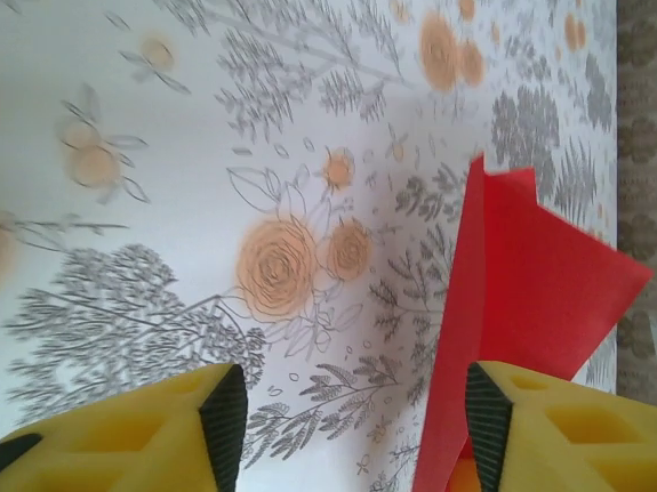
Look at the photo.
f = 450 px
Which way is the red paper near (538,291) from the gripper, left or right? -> My answer: right.
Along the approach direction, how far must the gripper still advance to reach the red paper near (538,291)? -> Roughly 8.6 centimeters.
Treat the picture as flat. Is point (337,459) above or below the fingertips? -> In the picture, point (337,459) is below the fingertips.
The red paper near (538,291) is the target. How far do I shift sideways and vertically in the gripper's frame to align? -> Shift 7.8 centimeters to the right and 3.7 centimeters down.
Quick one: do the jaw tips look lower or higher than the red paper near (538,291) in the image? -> In the image, the jaw tips appear lower than the red paper near (538,291).
